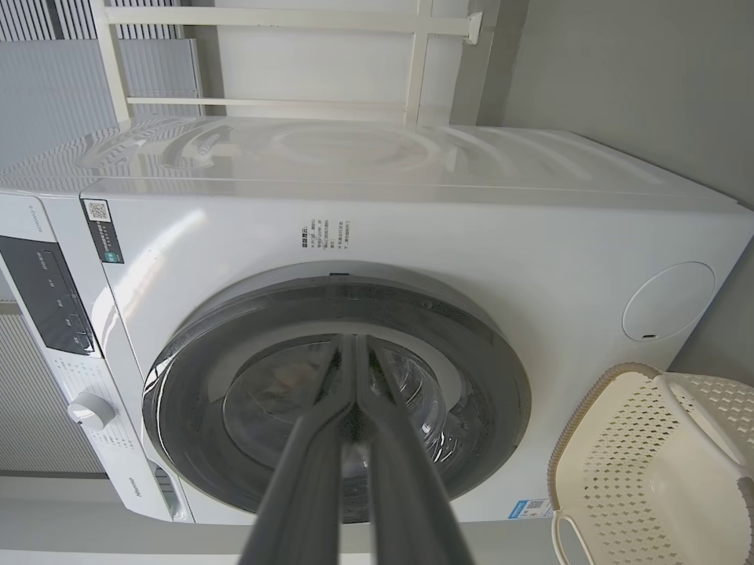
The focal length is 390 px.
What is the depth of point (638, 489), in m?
0.49
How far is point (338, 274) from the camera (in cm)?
35.0
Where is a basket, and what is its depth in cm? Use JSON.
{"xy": [694, 479], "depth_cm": 44.7}
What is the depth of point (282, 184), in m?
0.35
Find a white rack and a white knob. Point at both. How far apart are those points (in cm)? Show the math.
White rack: pixel (419, 24), depth ≈ 87.0 cm
White knob: pixel (90, 413), depth ≈ 47.1 cm
Offset in the image plane ≈ 89.4 cm
Depth offset = 87.0 - 47.1 = 39.9 cm
Total distance = sqrt(offset in the image plane^2 + depth offset^2) = sqrt(89.4^2 + 39.9^2) = 97.9 cm
